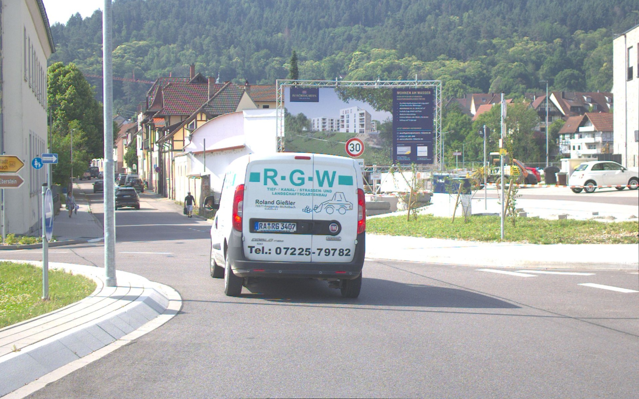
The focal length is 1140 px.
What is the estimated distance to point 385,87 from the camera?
45.1m

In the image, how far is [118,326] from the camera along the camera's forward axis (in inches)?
421

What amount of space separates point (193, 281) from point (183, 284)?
0.76 metres

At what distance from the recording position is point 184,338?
35.2 ft

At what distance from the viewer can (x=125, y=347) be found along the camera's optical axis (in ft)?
33.0

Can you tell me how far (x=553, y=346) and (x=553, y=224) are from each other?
17.8 m

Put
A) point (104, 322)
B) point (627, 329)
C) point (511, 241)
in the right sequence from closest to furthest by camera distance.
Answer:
point (104, 322), point (627, 329), point (511, 241)

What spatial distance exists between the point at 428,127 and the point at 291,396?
1491 inches

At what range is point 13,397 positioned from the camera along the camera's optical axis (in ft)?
25.3

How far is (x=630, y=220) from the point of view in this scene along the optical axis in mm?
28215

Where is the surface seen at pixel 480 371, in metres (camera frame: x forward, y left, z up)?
(9.26, -1.32, -1.42)

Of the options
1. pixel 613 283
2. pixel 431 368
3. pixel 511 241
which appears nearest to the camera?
pixel 431 368

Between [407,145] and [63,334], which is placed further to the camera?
[407,145]

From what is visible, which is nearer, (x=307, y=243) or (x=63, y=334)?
(x=63, y=334)

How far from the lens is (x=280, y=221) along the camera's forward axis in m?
13.7

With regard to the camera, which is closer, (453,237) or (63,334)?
(63,334)

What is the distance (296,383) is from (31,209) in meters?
30.7

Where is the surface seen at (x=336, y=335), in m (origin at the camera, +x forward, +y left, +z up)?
(11.30, -0.19, -1.38)

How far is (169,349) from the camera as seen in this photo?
388 inches

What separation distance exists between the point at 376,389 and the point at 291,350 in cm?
211

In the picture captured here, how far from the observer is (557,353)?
10311mm

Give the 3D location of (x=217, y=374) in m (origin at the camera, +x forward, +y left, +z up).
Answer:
(8.91, 0.78, -1.39)

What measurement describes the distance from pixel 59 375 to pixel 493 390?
3253mm
